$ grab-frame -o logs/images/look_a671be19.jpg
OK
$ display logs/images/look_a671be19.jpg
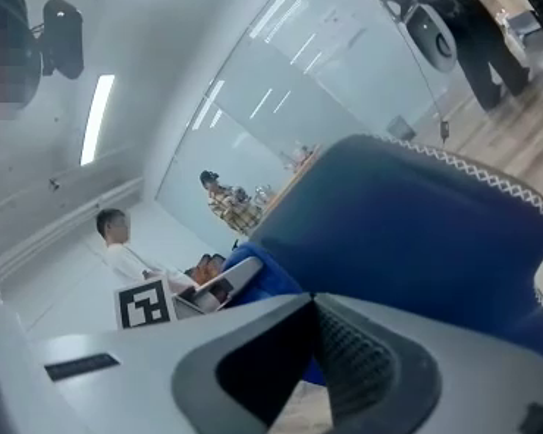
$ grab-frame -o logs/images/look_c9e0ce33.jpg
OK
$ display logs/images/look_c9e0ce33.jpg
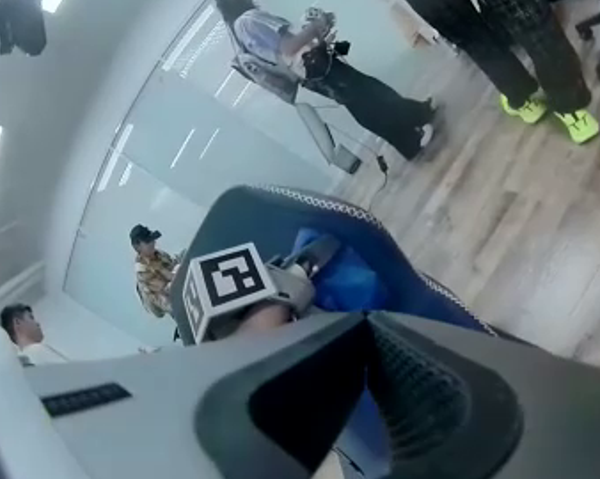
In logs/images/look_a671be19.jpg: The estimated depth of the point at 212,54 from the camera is 2.44 m.
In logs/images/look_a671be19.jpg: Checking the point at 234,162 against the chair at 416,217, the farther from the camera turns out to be the point at 234,162.
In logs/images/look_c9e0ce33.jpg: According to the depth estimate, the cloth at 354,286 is 0.33 m from the camera.
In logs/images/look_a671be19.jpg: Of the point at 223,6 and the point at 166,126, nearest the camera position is the point at 223,6.
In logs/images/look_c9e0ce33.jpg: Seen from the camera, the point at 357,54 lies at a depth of 2.34 m.
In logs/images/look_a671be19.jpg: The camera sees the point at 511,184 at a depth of 0.12 m.
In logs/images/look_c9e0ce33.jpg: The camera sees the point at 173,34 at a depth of 2.26 m.
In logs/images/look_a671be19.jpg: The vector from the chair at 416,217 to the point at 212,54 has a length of 3.21 m.
